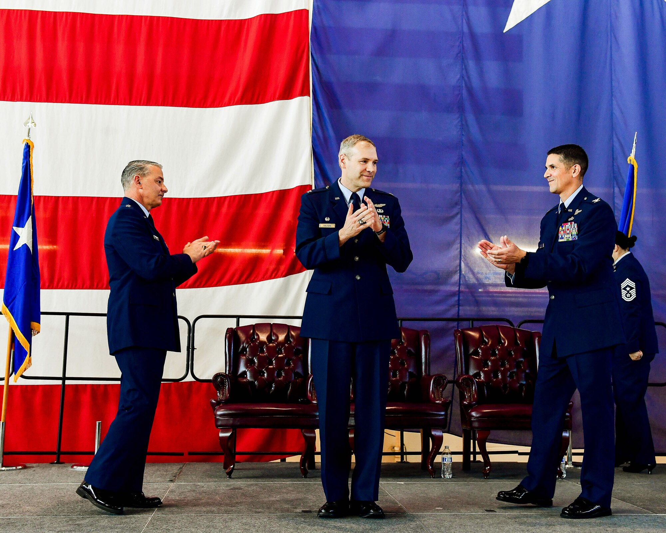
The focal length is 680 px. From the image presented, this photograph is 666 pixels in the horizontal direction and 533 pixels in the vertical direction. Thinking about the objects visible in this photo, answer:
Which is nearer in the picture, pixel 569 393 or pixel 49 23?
pixel 569 393

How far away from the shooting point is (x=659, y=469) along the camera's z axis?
4793mm

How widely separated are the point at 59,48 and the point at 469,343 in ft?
12.8

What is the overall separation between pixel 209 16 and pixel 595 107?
3.20m

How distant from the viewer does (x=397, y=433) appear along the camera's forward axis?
5.74 m

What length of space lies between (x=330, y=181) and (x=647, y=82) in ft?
8.92

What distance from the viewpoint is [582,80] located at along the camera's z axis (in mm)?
5531

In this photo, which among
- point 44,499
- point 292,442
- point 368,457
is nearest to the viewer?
point 368,457

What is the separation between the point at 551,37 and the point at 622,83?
69 cm

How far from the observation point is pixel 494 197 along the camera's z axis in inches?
213

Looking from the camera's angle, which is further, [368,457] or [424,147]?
[424,147]

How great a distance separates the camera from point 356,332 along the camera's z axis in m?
2.87

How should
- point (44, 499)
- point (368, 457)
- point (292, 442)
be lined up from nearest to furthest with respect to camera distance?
point (368, 457)
point (44, 499)
point (292, 442)

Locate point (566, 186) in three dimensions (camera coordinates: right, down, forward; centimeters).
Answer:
(111, -38, 323)

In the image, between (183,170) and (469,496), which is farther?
(183,170)

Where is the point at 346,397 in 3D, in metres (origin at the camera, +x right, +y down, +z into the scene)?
(0.06, 0.57, 2.93)

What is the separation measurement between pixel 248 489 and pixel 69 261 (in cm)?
242

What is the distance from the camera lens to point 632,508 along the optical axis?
3.25 meters

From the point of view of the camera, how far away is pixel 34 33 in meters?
5.36

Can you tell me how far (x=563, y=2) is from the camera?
5.59 meters

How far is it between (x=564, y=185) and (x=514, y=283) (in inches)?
20.5

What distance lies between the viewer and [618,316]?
3.06 meters

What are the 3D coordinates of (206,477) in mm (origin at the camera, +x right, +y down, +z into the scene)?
(-787, 1315, 4238)
